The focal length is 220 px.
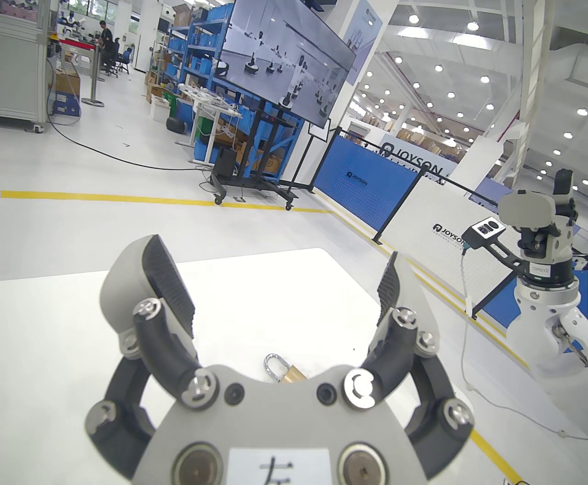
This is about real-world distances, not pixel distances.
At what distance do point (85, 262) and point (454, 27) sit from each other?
234.69 inches

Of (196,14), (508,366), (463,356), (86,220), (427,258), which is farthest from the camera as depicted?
(196,14)

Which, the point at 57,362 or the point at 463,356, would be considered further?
the point at 463,356

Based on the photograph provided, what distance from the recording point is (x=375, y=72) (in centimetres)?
521.7

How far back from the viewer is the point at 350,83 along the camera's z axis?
2940mm

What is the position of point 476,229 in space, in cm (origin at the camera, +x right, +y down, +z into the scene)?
(33.0, -2.2, 36.6)

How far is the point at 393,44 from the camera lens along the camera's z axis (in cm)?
433.1

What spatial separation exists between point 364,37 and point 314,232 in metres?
2.538

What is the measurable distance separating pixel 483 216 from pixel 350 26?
8.681 ft

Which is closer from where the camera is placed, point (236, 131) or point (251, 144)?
point (251, 144)

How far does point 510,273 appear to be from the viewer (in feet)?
7.118

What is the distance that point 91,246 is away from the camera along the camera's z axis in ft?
3.878

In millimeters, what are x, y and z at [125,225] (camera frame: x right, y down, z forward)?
(-1063, -110, 1421)

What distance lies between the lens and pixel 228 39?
156.5 centimetres

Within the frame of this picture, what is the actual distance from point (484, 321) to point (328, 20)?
394.8 cm

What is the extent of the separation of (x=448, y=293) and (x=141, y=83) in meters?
8.332

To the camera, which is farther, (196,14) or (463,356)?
(196,14)

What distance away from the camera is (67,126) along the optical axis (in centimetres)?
223.1

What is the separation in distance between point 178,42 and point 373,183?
5.466 metres

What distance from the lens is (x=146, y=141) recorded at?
9.022 feet

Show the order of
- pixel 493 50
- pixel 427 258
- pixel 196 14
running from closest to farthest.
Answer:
1. pixel 427 258
2. pixel 493 50
3. pixel 196 14

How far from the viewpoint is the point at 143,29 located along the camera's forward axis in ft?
17.373

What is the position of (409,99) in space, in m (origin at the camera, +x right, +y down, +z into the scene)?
(3.337, -3.853, 5.727)
